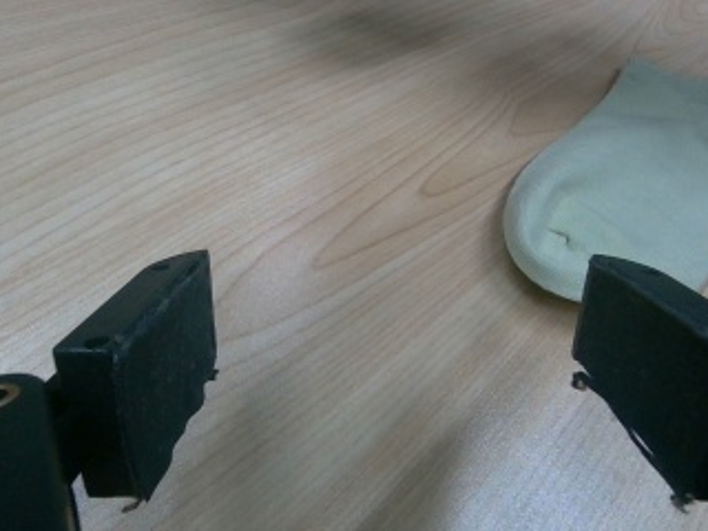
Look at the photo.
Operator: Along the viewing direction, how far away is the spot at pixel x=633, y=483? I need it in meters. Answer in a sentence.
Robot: The depth of the spot at pixel x=633, y=483 is 0.120 m.
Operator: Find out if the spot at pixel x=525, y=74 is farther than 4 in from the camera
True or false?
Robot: true
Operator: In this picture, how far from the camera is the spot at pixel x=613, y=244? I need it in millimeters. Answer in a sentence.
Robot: The range from the camera to the spot at pixel x=613, y=244 is 167 mm.
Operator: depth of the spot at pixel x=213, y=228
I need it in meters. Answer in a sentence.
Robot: The estimated depth of the spot at pixel x=213, y=228 from the camera is 0.142 m.
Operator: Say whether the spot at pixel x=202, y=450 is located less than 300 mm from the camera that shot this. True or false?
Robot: true
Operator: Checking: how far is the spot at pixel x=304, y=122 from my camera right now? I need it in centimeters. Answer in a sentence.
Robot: In this image, the depth of the spot at pixel x=304, y=122 is roughly 17.7 cm.
